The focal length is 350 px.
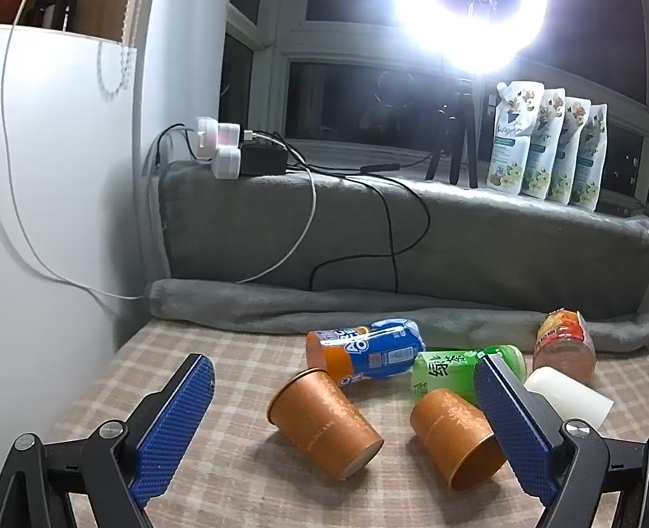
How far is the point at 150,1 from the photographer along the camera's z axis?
35.4cm

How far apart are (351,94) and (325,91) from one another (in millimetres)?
92

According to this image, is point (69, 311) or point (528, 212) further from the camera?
point (528, 212)

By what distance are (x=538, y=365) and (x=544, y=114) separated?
48.4cm

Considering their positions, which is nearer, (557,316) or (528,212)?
(557,316)

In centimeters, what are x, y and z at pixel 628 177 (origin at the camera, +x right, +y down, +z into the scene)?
(131.6, -37.7, 104.0)

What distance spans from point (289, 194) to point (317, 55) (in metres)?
0.83

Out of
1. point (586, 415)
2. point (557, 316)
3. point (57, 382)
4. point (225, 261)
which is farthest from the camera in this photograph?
point (225, 261)

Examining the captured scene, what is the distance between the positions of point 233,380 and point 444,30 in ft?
1.86

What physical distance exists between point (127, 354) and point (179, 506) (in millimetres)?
228

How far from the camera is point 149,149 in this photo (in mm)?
470

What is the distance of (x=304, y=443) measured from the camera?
0.25 m

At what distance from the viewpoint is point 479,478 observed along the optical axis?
0.793ft

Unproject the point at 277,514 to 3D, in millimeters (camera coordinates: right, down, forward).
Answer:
(-39, 193, 215)

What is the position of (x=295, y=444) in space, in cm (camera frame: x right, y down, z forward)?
(-2.6, 15.2, 26.4)

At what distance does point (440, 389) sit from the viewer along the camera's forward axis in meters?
0.29

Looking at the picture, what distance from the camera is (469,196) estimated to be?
1.402 feet

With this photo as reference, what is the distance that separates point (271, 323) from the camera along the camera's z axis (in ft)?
1.46

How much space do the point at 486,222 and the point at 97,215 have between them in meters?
0.52

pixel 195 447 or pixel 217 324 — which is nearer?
pixel 195 447

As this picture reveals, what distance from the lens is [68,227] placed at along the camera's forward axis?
33.2 cm

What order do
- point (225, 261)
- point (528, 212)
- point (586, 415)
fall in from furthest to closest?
1. point (225, 261)
2. point (528, 212)
3. point (586, 415)

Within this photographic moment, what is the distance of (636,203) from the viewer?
1.04 meters
